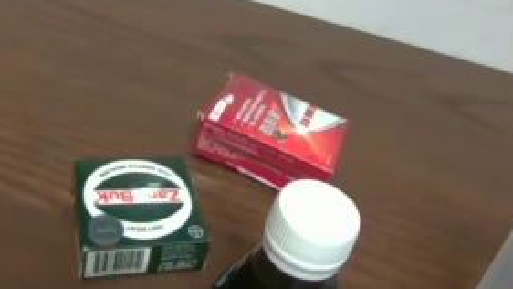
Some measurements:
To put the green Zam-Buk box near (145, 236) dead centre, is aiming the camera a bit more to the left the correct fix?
yes
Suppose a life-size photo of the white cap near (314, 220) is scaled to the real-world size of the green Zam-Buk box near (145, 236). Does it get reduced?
no
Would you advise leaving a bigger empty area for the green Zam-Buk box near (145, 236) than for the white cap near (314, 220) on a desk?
yes
